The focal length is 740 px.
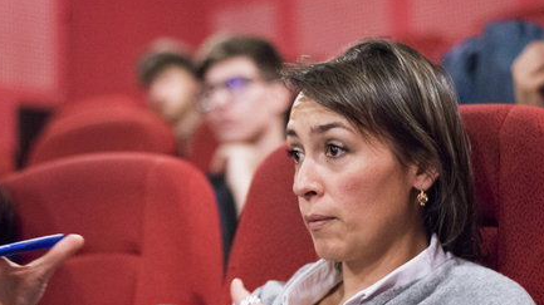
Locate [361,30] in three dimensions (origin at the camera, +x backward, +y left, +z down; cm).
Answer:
(-455, -53, -73)

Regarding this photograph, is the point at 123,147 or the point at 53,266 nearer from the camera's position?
the point at 53,266

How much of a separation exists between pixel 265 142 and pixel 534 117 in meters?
1.29

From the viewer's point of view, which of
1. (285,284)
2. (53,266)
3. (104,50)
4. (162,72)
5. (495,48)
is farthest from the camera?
(104,50)

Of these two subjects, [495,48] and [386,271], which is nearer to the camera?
[386,271]

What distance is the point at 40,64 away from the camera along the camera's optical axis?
14.5 feet

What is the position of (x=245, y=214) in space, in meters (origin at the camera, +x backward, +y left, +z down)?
(-1.23, 0.04, 0.10)

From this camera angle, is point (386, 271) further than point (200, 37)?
No

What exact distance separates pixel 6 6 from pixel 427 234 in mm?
3717

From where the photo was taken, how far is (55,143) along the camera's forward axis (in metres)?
2.33

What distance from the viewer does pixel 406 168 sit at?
102cm

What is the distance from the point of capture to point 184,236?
1.29 meters

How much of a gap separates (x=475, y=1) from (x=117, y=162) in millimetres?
3234

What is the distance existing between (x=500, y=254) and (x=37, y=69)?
3.82 meters

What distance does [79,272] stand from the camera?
1336mm

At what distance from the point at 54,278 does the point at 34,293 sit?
0.39 meters

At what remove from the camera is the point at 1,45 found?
417cm

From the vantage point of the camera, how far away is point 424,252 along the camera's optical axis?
1.00 meters

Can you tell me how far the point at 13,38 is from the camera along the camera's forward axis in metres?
4.25

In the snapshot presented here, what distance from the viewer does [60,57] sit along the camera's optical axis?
455 centimetres

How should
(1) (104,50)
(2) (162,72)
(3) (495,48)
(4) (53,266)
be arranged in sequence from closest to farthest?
(4) (53,266) → (3) (495,48) → (2) (162,72) → (1) (104,50)

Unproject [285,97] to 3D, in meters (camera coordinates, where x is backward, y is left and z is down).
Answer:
(-2.32, -0.04, -0.17)

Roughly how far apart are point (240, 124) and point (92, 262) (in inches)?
37.8
